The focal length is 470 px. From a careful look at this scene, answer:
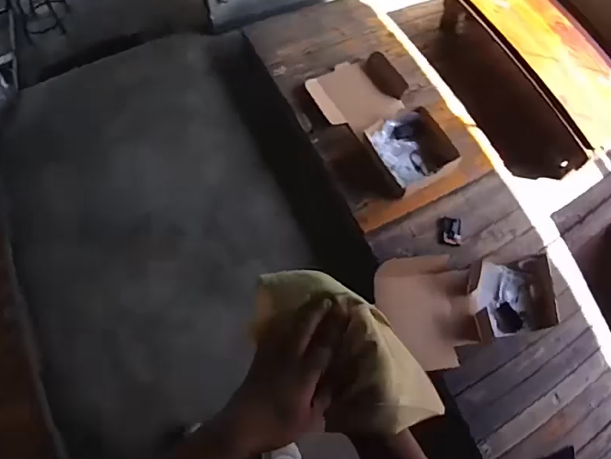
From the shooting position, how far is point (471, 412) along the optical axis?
1.397m

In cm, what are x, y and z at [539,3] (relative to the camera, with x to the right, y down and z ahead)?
(110.6, -95.6, 177.3)

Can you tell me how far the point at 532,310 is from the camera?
144.7 cm

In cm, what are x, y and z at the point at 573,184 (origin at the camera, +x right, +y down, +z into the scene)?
(105.5, -13.4, 162.4)

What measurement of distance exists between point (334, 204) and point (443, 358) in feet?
2.114

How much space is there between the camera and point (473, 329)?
57.36 inches

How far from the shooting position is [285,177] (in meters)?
1.719

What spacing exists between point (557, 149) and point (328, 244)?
0.972 meters

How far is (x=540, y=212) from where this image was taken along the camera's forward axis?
5.365ft

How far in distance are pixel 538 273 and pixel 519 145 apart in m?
0.513

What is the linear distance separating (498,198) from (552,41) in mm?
704

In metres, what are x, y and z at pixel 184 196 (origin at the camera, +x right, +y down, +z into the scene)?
(-0.459, -0.123, 1.757)

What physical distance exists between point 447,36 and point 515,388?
1.425 m

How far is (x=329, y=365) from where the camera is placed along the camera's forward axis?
1.605 ft

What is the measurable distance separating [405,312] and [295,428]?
1.091m

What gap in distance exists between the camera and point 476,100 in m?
1.760

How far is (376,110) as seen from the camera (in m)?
1.703

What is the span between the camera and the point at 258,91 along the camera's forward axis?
1.822 m
